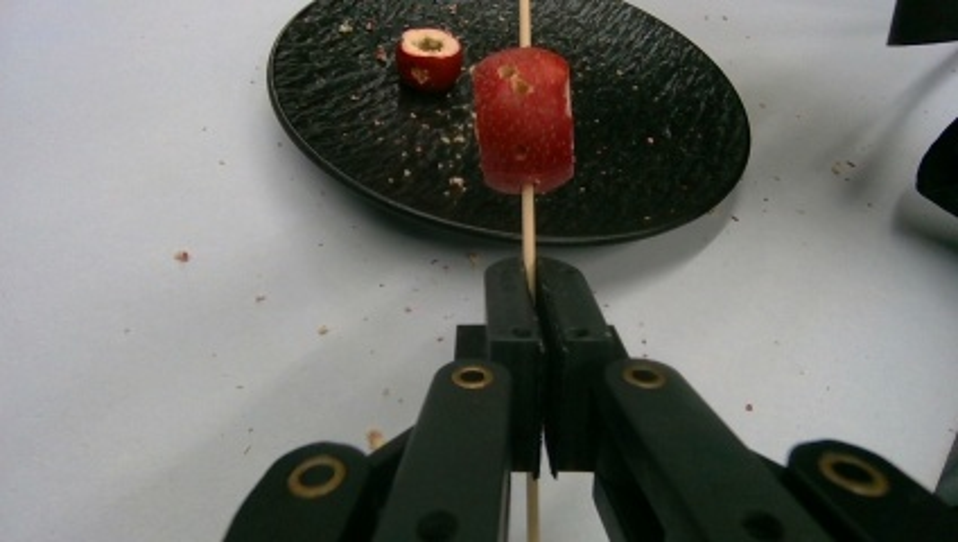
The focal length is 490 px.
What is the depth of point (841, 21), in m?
0.352
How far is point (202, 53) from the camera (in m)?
0.235
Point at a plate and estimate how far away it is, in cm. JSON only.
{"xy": [663, 138], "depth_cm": 21.5}
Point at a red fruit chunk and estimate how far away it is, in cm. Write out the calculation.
Location: (520, 75)
Edges: (519, 48), (527, 183)
Size in pixels = sqrt((527 - 519)^2 + (183 - 48)^2) = 135 px
Real size ≈ 2.4 cm
Distance = focal length * real size / size in pixels = 490 * 2.4 / 135 = 8.7 cm
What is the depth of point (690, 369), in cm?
15.8
